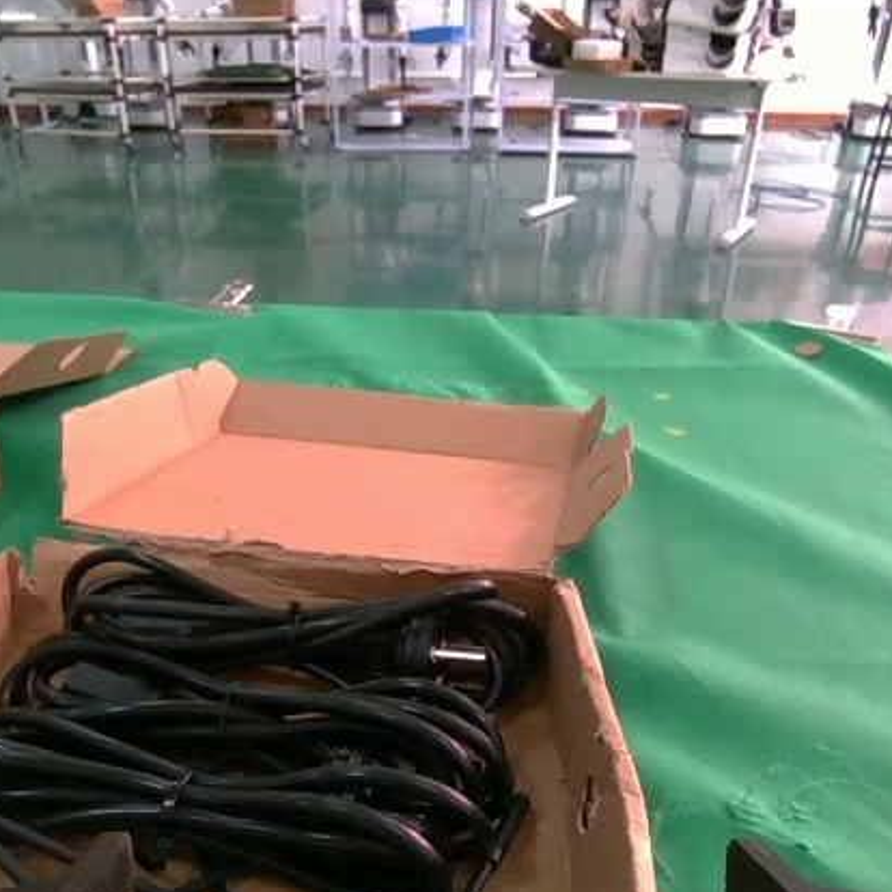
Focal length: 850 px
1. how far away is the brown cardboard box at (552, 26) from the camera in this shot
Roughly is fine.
112in
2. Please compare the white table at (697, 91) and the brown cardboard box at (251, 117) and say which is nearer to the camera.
the white table
